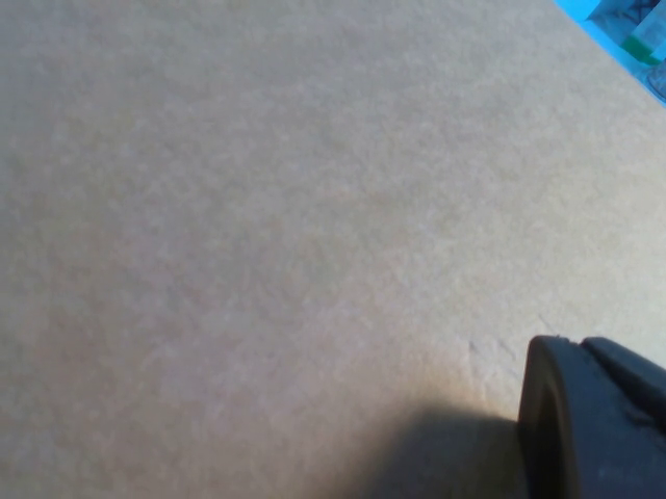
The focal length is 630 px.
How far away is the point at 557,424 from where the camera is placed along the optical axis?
0.293 ft

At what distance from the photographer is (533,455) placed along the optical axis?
0.346 ft

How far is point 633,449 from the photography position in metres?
0.078

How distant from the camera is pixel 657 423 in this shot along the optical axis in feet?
0.281

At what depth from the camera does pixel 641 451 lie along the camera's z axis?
77mm

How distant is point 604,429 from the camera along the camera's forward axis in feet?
0.268

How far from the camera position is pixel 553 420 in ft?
0.307
